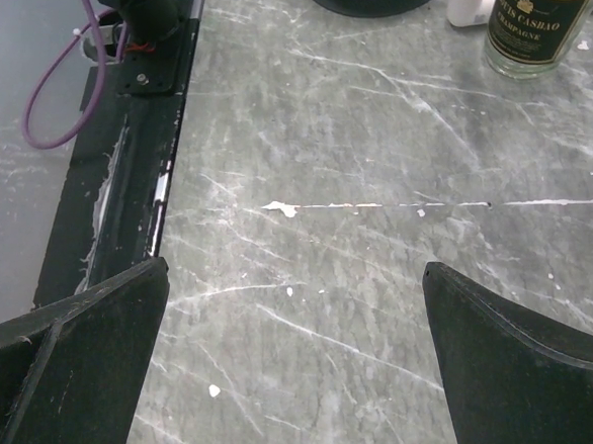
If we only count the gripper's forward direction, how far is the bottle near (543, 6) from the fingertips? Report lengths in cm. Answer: Approx. 29 centimetres.
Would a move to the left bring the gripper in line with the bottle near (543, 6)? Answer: No.
